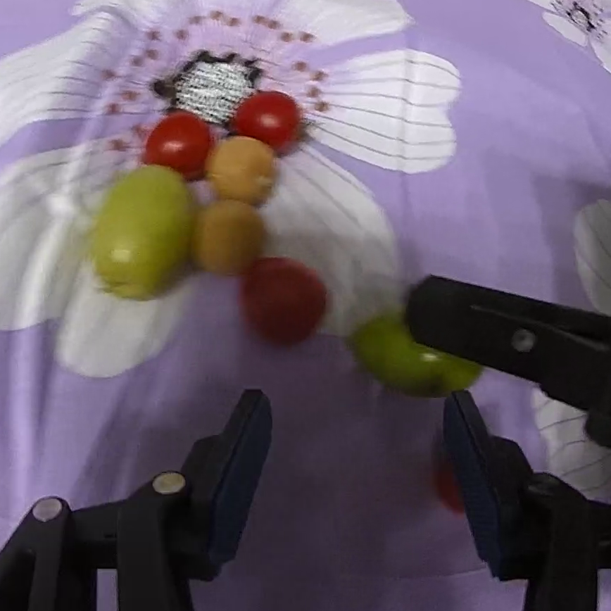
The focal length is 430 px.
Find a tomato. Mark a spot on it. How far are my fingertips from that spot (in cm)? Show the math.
Where the fingertips would meet: at (363, 405), depth ≈ 13.1 cm
Tomato: at (282, 291), depth ≈ 12.9 cm
Ahead = object depth - fingertip depth = 12.9 - 13.1 = -0.2 cm
Right of the fingertips ≈ -2.4 cm
Down from the fingertips ≈ -3.5 cm
Distance = sqrt(ahead^2 + right^2 + down^2) = sqrt((-0.2)^2 + (-2.4)^2 + (-3.5)^2) = 4.2 cm
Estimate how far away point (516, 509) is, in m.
0.07
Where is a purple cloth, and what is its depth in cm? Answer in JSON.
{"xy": [489, 78], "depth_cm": 21.9}
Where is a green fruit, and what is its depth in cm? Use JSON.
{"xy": [145, 218], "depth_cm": 11.3}
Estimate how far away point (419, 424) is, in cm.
14.7
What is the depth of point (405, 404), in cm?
15.0
